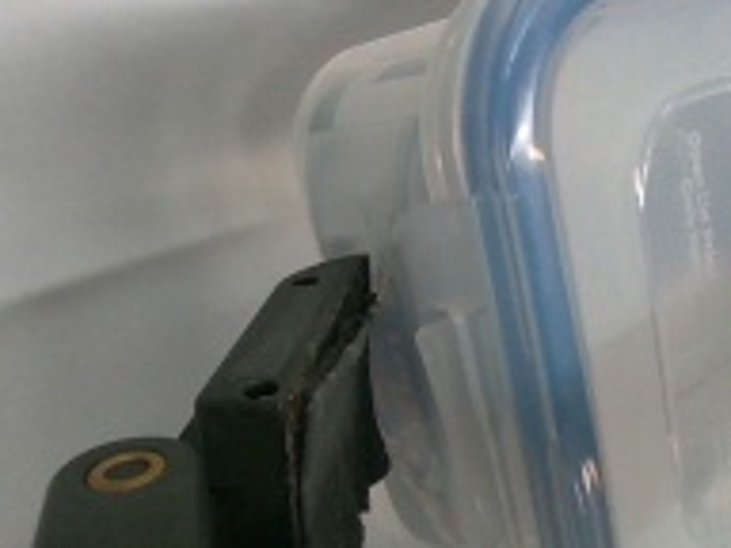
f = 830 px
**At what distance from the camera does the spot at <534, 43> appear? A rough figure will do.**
About 75 millimetres

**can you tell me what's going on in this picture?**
a dark gripper finger is right up against a clear plastic container with a blue seal around its lid, in front of a plain pale background.

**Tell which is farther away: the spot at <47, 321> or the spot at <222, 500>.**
The spot at <47, 321>

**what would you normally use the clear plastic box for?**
storing food

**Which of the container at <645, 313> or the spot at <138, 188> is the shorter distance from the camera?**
The container at <645, 313>

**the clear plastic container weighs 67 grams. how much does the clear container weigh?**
67 grams

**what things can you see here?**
a clear plastic container and a dark gripper finger

